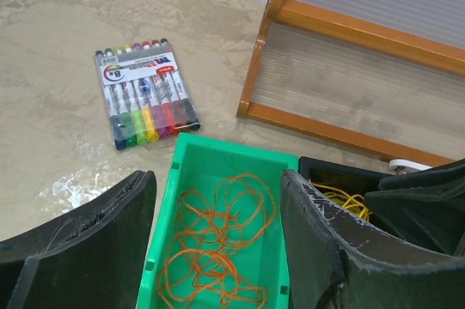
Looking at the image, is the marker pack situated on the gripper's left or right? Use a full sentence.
In the photo, the marker pack is found to the left of the gripper.

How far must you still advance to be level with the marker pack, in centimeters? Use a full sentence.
Counting only the direction the gripper points, the marker pack is ahead of the jaw tips by 22.4 centimetres.

